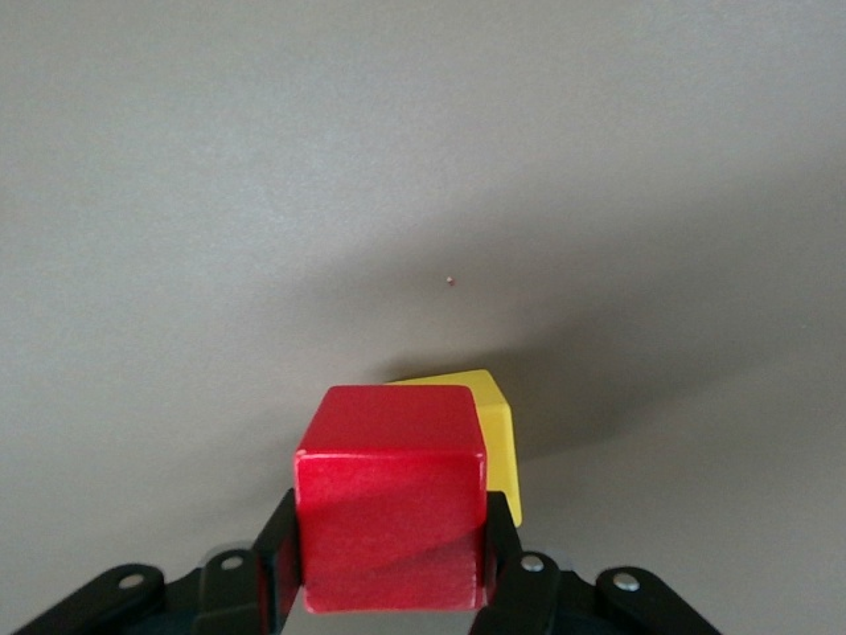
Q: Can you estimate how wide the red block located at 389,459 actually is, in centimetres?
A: 5.0 centimetres
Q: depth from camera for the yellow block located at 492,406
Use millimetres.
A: 189 millimetres
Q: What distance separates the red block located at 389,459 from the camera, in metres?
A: 0.132 metres
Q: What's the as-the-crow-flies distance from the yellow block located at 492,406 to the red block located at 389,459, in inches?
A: 2.6 inches
